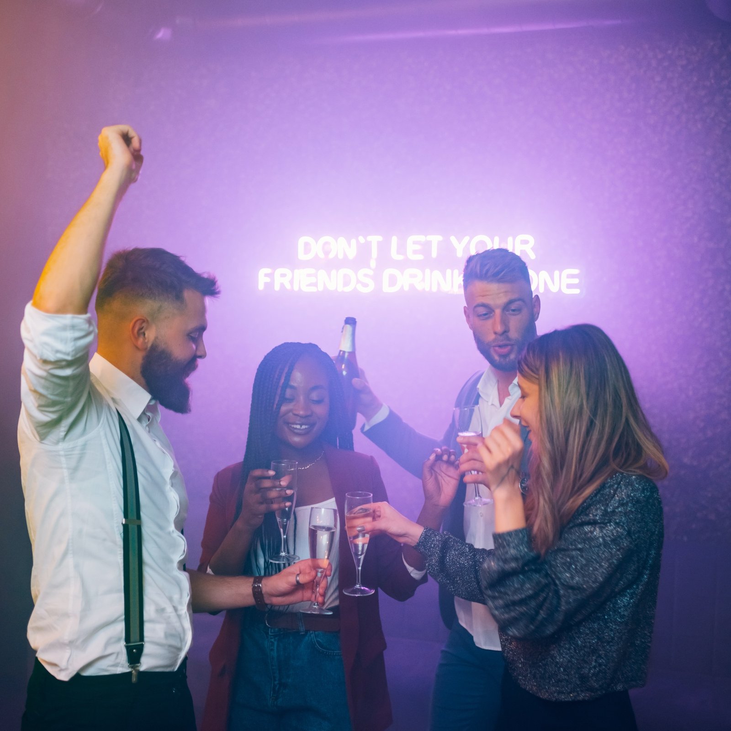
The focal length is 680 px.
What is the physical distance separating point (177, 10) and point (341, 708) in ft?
12.2

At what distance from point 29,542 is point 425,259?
2.56 meters

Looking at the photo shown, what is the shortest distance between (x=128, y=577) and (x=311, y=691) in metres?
0.70

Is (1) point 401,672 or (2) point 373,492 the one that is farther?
(1) point 401,672

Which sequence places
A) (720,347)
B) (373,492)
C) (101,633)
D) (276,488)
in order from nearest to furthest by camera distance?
(101,633)
(276,488)
(373,492)
(720,347)

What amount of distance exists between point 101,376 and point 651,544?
46.9 inches

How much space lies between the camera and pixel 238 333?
4059mm

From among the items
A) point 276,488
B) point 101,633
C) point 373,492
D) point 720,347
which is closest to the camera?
point 101,633

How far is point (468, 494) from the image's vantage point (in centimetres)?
218

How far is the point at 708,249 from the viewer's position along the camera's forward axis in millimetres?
3557

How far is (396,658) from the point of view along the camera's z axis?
3764mm

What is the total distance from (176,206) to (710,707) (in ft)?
12.9

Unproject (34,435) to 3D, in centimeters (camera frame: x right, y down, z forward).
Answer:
(-62, 13, 127)

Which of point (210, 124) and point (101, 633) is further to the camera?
point (210, 124)

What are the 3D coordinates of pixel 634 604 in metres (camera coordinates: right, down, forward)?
(0.52, 0.46, 1.32)

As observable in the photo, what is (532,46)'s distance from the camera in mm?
3734

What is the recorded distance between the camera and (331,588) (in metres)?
1.85

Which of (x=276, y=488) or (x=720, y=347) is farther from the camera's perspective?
(x=720, y=347)

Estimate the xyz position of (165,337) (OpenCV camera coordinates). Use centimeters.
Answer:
(-46, -6, 156)

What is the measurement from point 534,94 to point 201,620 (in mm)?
3593

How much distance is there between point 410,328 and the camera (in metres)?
3.91

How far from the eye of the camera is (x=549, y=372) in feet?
4.77

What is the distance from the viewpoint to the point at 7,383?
11.1ft
